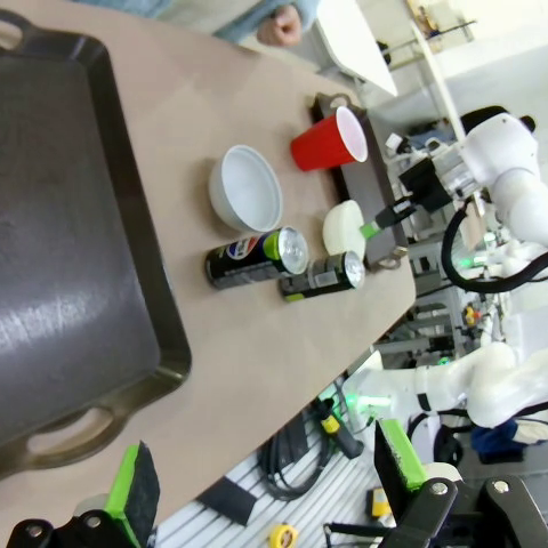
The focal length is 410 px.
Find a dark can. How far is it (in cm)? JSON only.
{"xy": [276, 254], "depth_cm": 43.7}
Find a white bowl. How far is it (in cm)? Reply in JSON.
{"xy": [246, 199], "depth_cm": 56.9}
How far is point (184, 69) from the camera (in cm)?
55.2
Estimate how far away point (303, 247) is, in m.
0.451
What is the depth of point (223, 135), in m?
0.605
